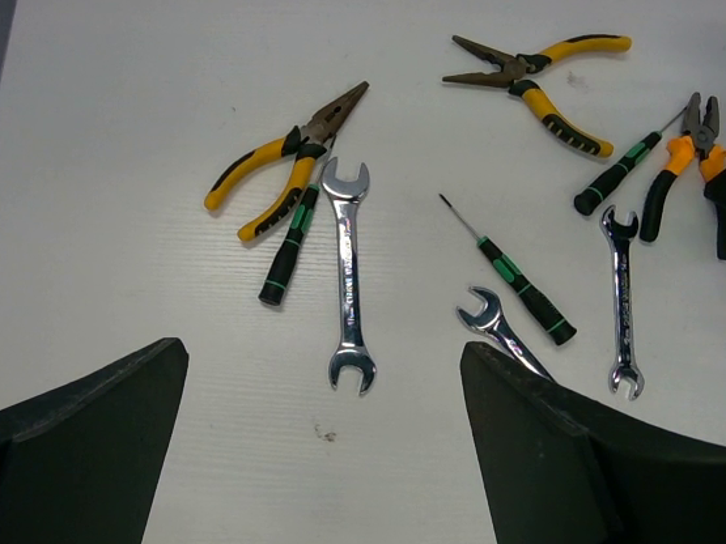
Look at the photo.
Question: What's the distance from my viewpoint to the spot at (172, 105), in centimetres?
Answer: About 41 cm.

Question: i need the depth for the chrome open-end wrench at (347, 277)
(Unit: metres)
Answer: About 0.38 m.

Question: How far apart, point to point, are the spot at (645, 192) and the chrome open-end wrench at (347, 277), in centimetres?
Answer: About 25 cm.

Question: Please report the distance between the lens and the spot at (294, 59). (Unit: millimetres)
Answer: About 428 mm.

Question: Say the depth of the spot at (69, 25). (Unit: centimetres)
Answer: About 42 cm.

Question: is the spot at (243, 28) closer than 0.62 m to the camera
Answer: Yes.

